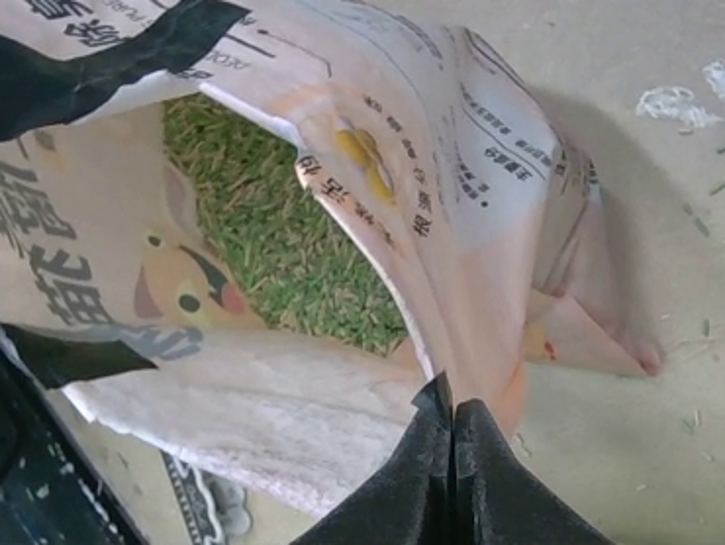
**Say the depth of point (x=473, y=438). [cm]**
Relative to the camera, point (x=473, y=438) sits at a depth of 11.6 centimetres.

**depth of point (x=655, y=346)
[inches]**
Point (x=655, y=346) appears at a camera distance of 11.8 inches.

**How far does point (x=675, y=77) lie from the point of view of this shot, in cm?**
The depth of point (x=675, y=77) is 29.6 centimetres.

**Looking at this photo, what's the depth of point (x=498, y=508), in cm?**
Point (x=498, y=508) is at a depth of 8.7 centimetres.

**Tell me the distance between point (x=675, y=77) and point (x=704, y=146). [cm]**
The direct distance between point (x=675, y=77) and point (x=704, y=146) works out to 3.0 centimetres.

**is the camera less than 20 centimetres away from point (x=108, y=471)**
no

